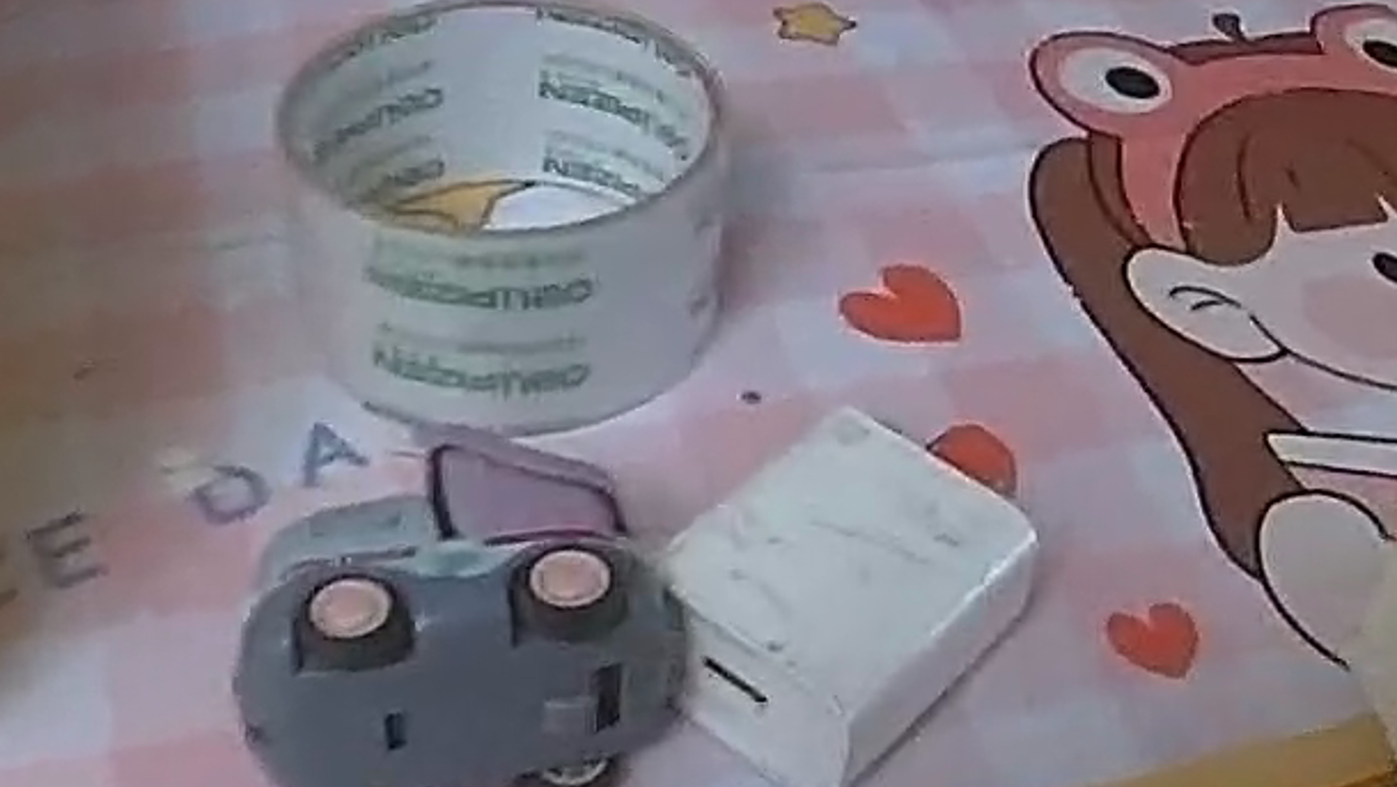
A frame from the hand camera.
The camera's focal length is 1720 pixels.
Which way would a fan aimed from the grey toy car at (x=459, y=673) at the white charger block at (x=849, y=627) push the air, right or left as seen by the camera?
right
If every pixel's x is replaced by image width minus x, does the white charger block at (x=849, y=627) then sit to the right or left of the grey toy car at (x=459, y=673)?
left
